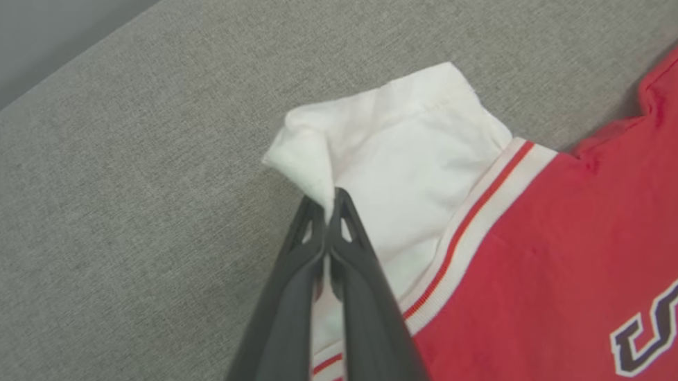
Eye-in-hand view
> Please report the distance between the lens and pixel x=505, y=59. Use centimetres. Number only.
18.0
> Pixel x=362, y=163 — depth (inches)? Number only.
5.3
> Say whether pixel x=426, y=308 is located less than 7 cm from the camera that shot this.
no
